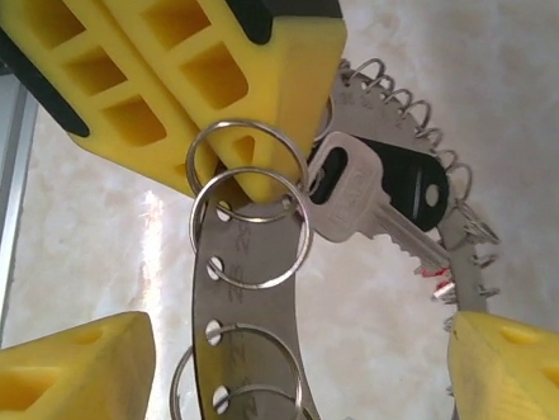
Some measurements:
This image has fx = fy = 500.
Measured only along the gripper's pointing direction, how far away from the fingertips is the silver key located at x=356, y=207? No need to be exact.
0.03 meters

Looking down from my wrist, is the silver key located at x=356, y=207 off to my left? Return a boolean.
false

